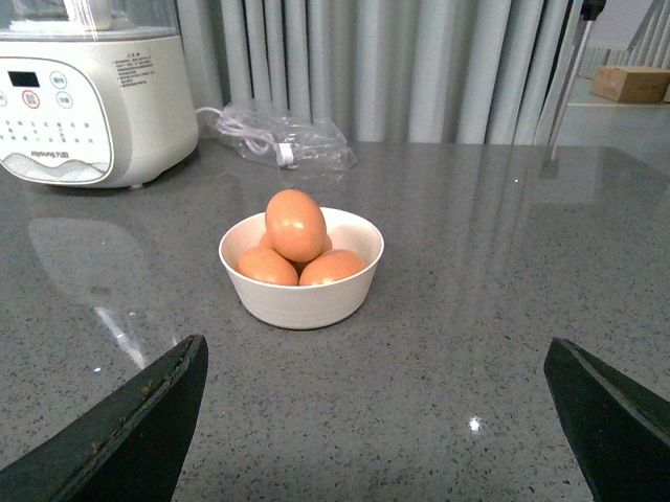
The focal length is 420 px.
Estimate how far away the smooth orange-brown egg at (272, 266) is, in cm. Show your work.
Actual span ≈ 4.3 cm
Endpoints: (240, 257), (296, 273)
Span in pixels = sqrt((296 - 240)^2 + (273 - 257)^2) = 58 px
Depth = focal length * actual span / span in pixels = 420 * 4.3 / 58 = 31.1 cm
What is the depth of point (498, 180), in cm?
55.4
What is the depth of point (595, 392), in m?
0.08
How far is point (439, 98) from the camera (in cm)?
68.4
